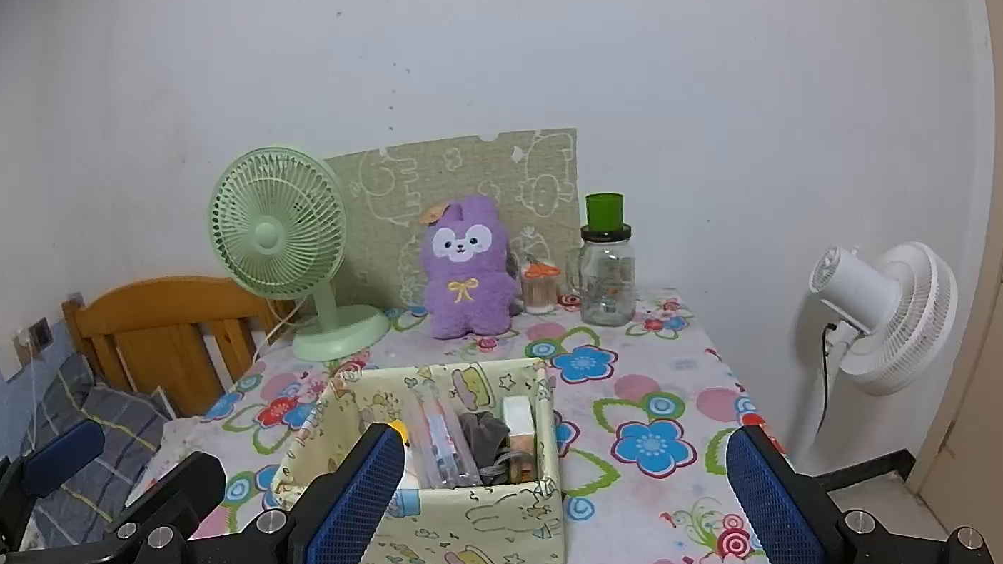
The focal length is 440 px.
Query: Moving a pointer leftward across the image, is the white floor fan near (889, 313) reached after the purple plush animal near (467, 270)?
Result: no
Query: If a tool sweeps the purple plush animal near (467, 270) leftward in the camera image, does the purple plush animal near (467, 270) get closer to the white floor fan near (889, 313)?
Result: no
